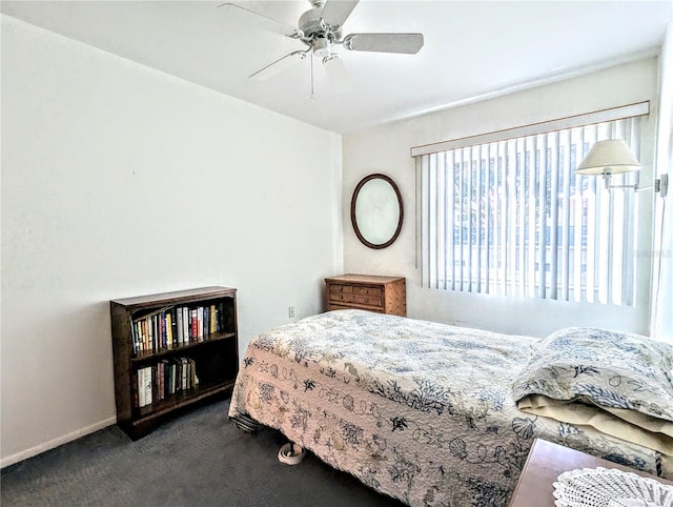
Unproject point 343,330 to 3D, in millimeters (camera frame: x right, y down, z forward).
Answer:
(46, 517, 2279)

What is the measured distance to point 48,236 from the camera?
2104mm

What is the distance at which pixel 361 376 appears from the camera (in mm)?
1646

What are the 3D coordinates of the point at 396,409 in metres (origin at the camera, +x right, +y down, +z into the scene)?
(0.27, 0.69, 1.50)

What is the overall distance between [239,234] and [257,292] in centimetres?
61

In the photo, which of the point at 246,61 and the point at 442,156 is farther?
the point at 442,156

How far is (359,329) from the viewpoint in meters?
2.31

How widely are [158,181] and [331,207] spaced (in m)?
2.06

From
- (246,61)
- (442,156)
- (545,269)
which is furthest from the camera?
(442,156)

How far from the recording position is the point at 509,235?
3.05 meters

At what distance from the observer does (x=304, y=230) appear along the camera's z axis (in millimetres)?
3854

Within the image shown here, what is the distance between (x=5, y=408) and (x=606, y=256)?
412 centimetres

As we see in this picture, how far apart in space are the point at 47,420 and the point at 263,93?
2850mm

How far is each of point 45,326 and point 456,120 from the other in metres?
3.67

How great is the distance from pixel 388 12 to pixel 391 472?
2366mm

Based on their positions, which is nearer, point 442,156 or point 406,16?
point 406,16

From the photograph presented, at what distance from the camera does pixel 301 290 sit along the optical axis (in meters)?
3.82

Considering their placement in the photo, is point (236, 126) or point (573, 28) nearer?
point (573, 28)

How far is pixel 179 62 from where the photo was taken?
2461 millimetres

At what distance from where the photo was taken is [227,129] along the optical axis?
3.07 meters

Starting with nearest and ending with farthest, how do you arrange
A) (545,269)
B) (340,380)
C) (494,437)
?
(494,437)
(340,380)
(545,269)

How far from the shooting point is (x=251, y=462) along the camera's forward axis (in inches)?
77.4

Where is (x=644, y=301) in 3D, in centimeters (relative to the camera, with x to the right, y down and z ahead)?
(227, 35, 252)
